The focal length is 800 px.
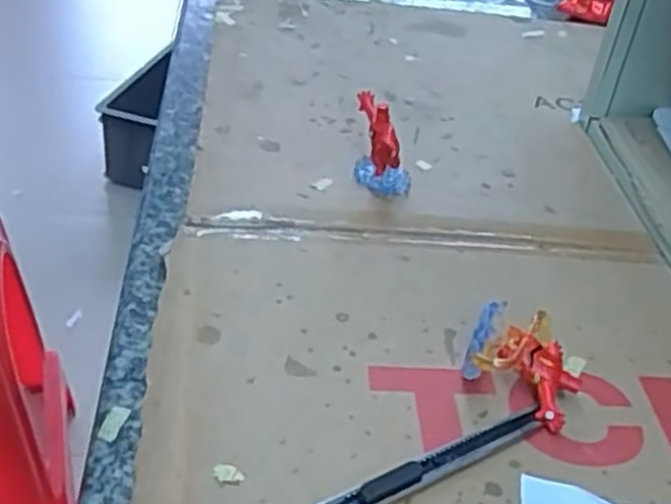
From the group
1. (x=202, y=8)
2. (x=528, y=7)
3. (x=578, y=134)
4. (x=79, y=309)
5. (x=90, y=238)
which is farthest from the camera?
(x=90, y=238)

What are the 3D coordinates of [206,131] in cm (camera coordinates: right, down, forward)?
(-8.5, -7.9, 52.4)

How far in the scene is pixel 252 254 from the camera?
41.4cm

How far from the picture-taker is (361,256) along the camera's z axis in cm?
42.4

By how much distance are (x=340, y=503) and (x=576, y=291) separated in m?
0.191

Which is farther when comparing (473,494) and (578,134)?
(578,134)

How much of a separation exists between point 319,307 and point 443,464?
10.3 cm

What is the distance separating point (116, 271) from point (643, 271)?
1.301 meters

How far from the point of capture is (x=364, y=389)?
35.2cm

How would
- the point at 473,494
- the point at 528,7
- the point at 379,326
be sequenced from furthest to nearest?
1. the point at 528,7
2. the point at 379,326
3. the point at 473,494

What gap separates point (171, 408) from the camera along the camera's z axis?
330 mm

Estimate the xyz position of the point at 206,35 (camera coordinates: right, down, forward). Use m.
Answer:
(-0.107, -0.179, 0.661)

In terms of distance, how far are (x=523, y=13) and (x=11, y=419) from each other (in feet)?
2.181

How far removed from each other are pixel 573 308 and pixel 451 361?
7.9 cm

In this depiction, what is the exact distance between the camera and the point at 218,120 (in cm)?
52.9

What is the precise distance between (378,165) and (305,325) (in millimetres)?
134

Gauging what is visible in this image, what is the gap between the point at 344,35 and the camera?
659 millimetres

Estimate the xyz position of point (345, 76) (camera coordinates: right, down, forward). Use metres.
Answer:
(0.008, -0.130, 0.591)

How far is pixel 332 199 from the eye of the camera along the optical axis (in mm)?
464

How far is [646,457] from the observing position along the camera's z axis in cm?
34.0

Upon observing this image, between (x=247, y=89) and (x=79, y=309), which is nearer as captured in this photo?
(x=247, y=89)

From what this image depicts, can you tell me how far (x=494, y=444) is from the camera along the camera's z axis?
1.092 feet
